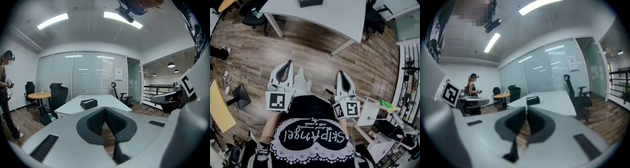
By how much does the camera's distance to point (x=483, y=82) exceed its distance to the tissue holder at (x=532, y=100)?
From the camera, point (x=483, y=82) is more distant than the tissue holder at (x=532, y=100) by 1.9 meters.
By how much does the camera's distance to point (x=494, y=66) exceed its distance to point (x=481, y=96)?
From the camera, point (x=494, y=66) is more distant than point (x=481, y=96) by 0.9 meters.
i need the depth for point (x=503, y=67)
From the lens, point (x=503, y=67) is about 2.9 meters away.
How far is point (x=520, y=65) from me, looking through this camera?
Point (x=520, y=65) appears at a camera distance of 2.2 meters.
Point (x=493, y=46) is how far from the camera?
Looking through the camera, point (x=493, y=46) is about 2.3 meters away.
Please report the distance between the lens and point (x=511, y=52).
The depth of point (x=511, y=52) is 2.5 meters.
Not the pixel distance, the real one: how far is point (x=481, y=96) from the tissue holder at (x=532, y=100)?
In the real scene, point (x=481, y=96) and the tissue holder at (x=532, y=100) are separated by 3.3 meters, point to point.
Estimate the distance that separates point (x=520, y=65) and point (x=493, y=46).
The actual distance between point (x=520, y=65) and point (x=493, y=46) is close to 2.3 meters.
